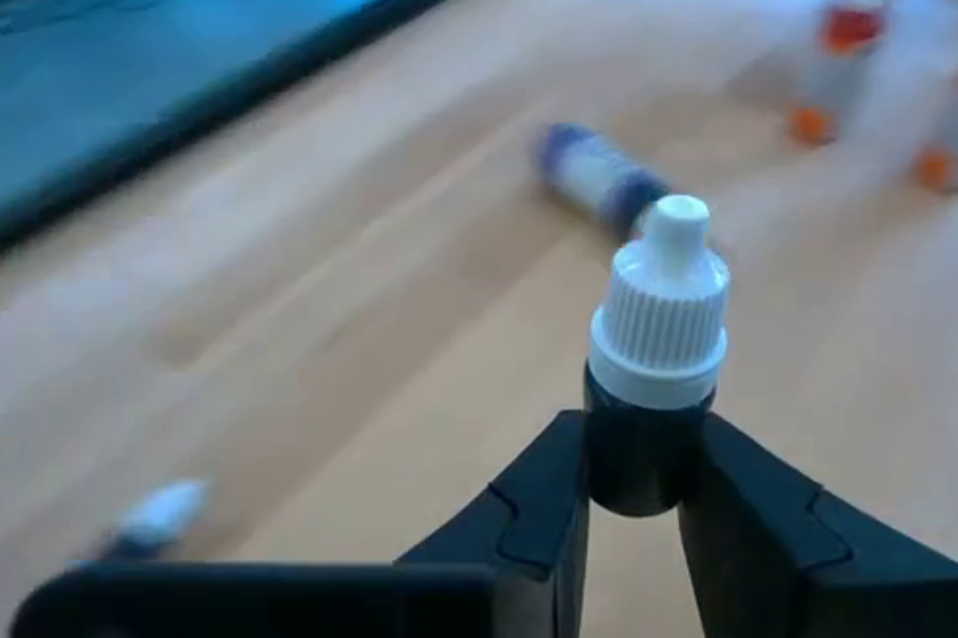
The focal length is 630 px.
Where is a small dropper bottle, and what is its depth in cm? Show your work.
Position in the image: (658, 328)
Opposite edges: (590, 348), (720, 363)
Apparent span = √((720 − 590)² + (363 − 348)²) = 131 px
Actual span ≈ 1.7 cm
Depth = focal length × actual span / apparent span = 630 × 1.7 / 131 = 8.2 cm
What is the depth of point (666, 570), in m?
0.241
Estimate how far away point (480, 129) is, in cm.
40.5
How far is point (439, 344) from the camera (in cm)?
30.6
